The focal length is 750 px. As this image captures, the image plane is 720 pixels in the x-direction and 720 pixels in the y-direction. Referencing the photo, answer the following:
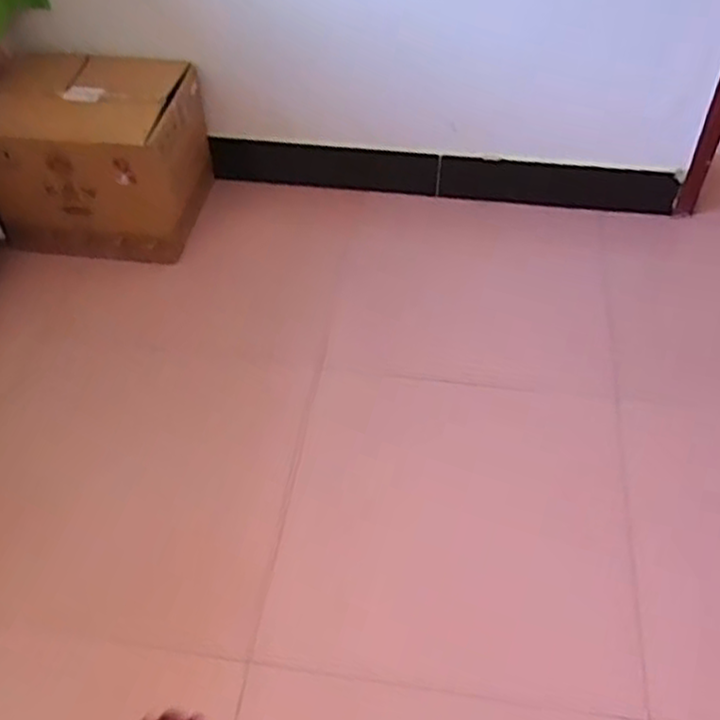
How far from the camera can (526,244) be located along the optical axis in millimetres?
1835

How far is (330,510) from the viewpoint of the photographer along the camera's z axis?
137.3cm

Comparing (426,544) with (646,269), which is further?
(646,269)

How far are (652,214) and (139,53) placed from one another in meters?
1.27

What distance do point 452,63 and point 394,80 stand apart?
0.16 metres

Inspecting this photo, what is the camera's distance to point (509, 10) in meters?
1.27

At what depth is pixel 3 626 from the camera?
127.1 centimetres

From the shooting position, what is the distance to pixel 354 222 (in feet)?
6.15

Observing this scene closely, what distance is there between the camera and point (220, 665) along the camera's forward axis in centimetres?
116.4

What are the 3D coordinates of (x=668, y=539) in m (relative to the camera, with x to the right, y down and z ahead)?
(0.565, 0.328, 1.368)

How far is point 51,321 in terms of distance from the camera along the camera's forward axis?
5.328ft

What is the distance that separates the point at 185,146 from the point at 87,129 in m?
0.20

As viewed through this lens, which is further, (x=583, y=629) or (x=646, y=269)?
(x=646, y=269)

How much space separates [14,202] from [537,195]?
47.25 inches

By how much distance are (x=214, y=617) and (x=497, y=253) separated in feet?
3.55

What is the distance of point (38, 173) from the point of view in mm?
1566

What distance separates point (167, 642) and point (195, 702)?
0.11m

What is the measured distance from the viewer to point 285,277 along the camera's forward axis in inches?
72.21

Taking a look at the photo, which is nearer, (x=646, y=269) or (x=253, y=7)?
(x=253, y=7)

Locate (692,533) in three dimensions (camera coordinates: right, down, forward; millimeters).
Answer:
(606, 317, 1362)

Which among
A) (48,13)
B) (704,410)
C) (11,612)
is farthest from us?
(48,13)

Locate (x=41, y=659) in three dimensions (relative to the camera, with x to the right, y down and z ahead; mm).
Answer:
(-517, 486, 1219)

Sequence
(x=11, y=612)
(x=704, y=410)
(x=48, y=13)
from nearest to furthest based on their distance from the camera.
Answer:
(x=11, y=612), (x=704, y=410), (x=48, y=13)
